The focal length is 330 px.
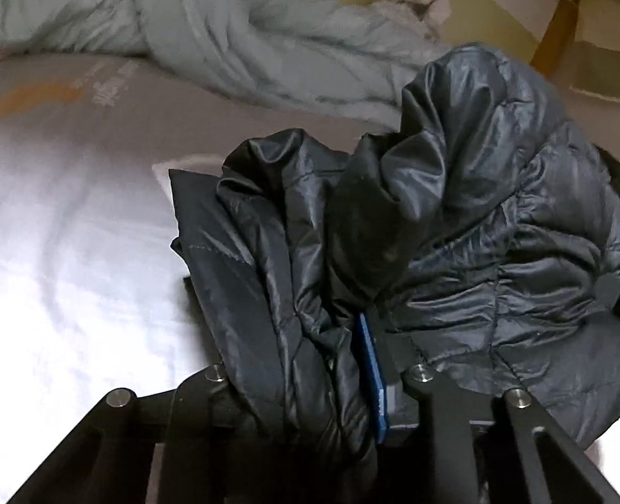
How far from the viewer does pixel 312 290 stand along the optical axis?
0.361 feet

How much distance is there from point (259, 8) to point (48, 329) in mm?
632

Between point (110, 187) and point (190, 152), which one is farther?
point (190, 152)

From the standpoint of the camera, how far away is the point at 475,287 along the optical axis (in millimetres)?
123

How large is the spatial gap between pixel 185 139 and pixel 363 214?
0.32 metres

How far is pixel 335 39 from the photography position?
1.818ft

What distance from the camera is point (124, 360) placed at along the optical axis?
0.15 m

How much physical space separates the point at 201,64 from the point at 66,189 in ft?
1.12

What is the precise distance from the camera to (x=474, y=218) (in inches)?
4.59

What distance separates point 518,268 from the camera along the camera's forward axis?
12.5 cm

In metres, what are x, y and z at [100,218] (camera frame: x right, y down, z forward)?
(-0.157, -0.022, 0.211)

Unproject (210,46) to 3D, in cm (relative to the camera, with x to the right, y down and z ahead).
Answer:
(-15.5, -31.3, 42.0)

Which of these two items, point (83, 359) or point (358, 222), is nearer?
point (358, 222)

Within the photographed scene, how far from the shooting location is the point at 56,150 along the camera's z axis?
23.4 cm

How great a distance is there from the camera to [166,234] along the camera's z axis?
0.23 m

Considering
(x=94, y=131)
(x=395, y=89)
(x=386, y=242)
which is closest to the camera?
(x=386, y=242)

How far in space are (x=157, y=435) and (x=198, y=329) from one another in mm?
125

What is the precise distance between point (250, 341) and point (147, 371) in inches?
3.83

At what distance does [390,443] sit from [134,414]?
0.202 feet

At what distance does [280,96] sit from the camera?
51.2cm

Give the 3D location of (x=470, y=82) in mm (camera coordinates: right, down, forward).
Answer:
(63, -66, 106)

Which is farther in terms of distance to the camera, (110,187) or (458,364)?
(110,187)

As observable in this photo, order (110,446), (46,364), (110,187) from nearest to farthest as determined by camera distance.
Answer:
1. (110,446)
2. (46,364)
3. (110,187)
